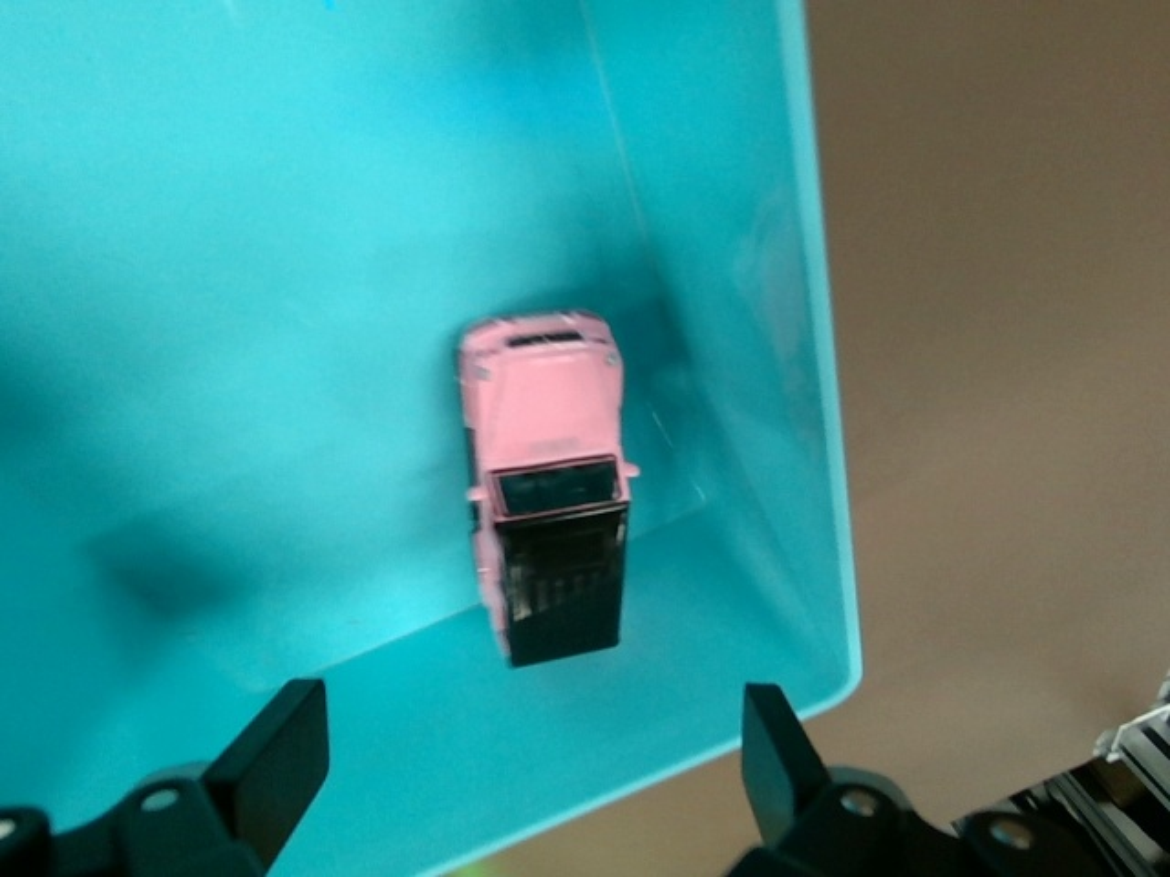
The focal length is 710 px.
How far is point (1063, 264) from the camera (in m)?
0.263
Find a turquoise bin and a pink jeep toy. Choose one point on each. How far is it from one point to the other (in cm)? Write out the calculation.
Turquoise bin: at (265, 201), depth ≈ 19.1 cm
Pink jeep toy: at (542, 373), depth ≈ 20.3 cm
Offset in the image plane ≈ 8.7 cm
Depth offset = 20.3 − 19.1 = 1.2 cm
Total distance = √(offset in the image plane² + depth offset²) = √(8.7² + 1.2²) = 8.8 cm
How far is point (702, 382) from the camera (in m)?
0.235
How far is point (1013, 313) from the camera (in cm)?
27.0
